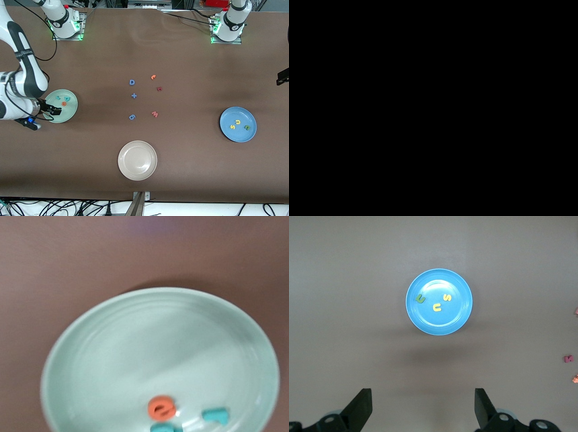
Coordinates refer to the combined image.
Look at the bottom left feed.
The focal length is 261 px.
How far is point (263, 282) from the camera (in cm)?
21.1
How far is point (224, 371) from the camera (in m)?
0.242
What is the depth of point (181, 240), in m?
0.190
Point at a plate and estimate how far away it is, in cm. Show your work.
Pixel: (98, 355)
Opposite edges: (40, 384), (279, 384)
Size in the image = 279 - 40 = 239 px
Physical size ~ 19.8 cm
Distance = focal length * physical size / size in the image = 261 * 19.8 / 239 = 21.6 cm
